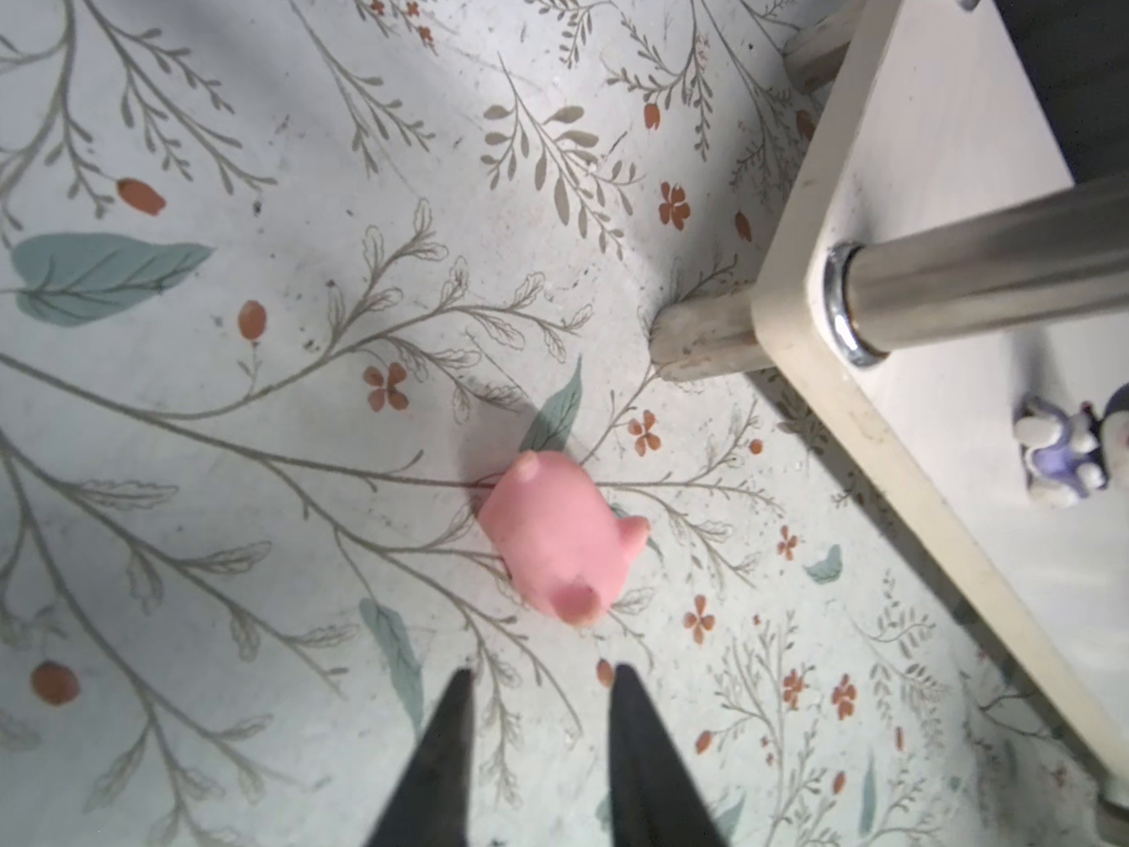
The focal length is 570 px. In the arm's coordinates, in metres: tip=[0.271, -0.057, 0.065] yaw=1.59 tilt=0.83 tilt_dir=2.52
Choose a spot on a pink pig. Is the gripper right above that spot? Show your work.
Pink pig: at (558, 541)
Where the gripper would land: (413, 634)
Error right in the image ≈ 0.028 m
Error up in the image ≈ 0.020 m
Image right, in the arm's axes = (cos(yaw), sin(yaw)) = (cos(1.59), sin(1.59)) = (-0.019, 1.000)
Image up, in the arm's axes = (-sin(yaw), cos(yaw)) = (-1.000, -0.019)
Move = error right × image right + error up × image up = 0.028 × (-0.019, 1.000) + 0.020 × (-1.000, -0.019) = (-0.021, 0.028) m
New position = tip + move = (0.271, -0.057) + (-0.021, 0.028) = (0.250, -0.029) m
Length of the move = √((-0.021)² + 0.028²) = 0.035 m
Lined up (within 0.02 m)? 0.035 ≥ 0.02, so no
